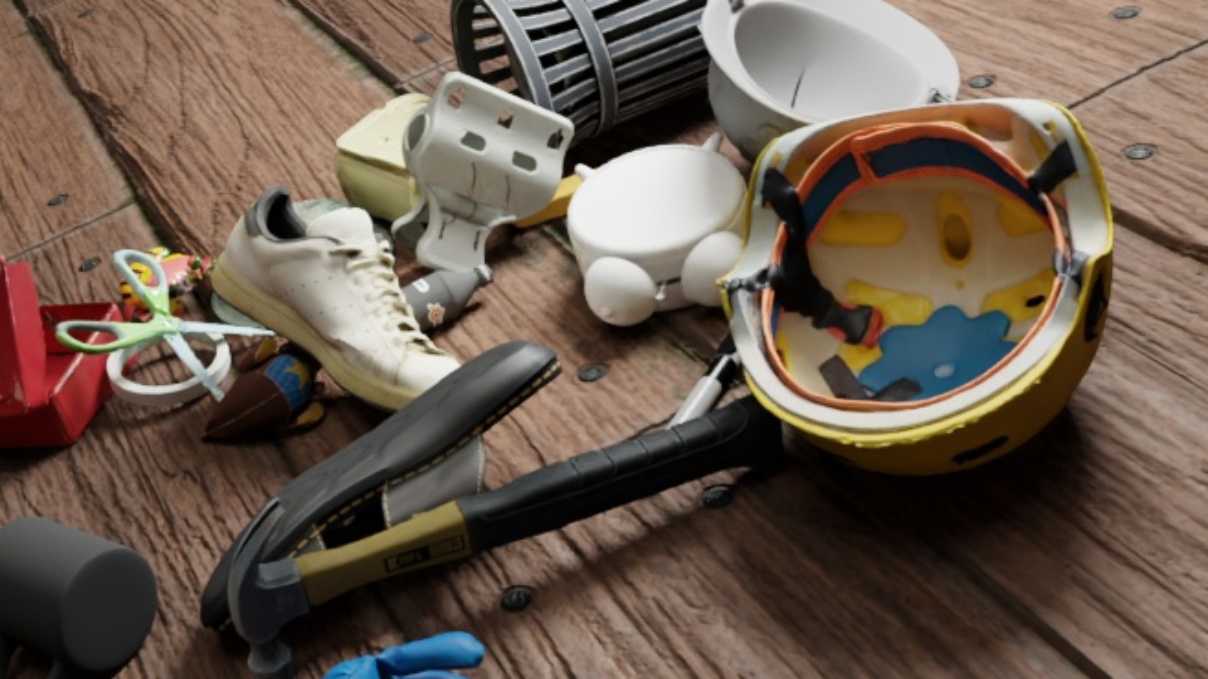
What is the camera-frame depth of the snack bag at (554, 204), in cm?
131.7
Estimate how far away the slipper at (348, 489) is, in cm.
101.8
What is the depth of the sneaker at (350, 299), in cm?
115.0
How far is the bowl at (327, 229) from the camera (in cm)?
135.3
